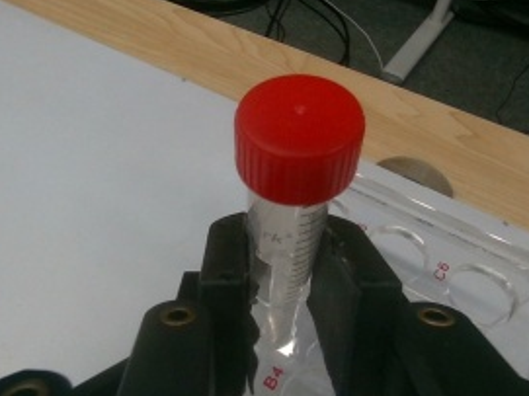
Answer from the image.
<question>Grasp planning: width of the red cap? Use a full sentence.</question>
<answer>The red cap measures 0.016 metres across.</answer>
